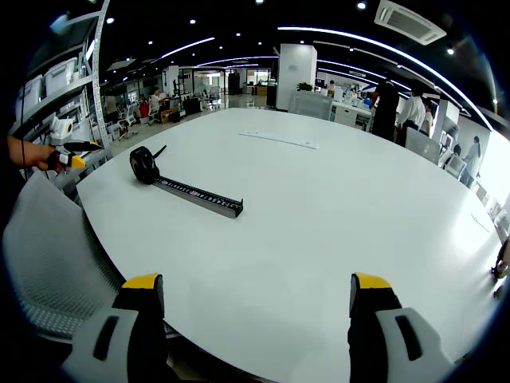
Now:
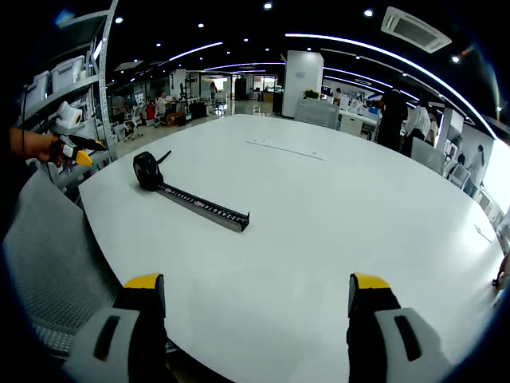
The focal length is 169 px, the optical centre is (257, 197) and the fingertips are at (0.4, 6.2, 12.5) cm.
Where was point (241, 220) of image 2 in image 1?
[235, 206]
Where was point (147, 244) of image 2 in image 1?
[145, 235]
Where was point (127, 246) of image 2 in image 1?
[125, 238]
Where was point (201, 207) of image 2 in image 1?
[196, 196]
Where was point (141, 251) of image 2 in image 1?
[139, 243]
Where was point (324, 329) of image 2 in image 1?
[326, 326]
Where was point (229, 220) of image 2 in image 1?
[224, 207]
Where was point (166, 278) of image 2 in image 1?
[164, 277]
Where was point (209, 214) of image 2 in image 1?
[204, 202]
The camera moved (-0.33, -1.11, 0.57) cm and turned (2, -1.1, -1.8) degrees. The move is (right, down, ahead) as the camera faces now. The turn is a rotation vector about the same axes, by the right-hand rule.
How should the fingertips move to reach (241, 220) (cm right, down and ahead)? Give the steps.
In image 1: (235, 206)
Lens distortion: small
With the camera's turn undone = (235, 206) rotated by (-2, 1.1, 1.8) degrees = (238, 211)
Disparity in y = 211 - 220 = -9 px, too small to triangulate
Depth by eye ≈ 26.5 cm
Right of the camera = (x - centre x) × depth / focal length = (241 - 257) × 26.5 / 169 = -2.5 cm
Down from the camera = (y - centre y) × depth / focal length = (220 - 197) × 26.5 / 169 = 3.6 cm
From the fingertips = (right, down, depth) - fingertips = (-2.5, 3.6, 26.5) - (0.4, 6.2, 12.5) = (-2.9, -2.6, 14.0) cm
Between the fingers? no
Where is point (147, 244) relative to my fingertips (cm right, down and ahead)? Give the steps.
In image 1: (145, 235)
Lens distortion: too large to triangulate
Depth by eye ≈ 22.8 cm
Right of the camera ≈ -18.2 cm
Down from the camera ≈ 7.8 cm
From the fingertips = (right, down, depth) - fingertips = (-18.2, 7.8, 22.8) - (0.4, 6.2, 12.5) = (-18.6, 1.6, 10.3) cm
Between the fingers? no
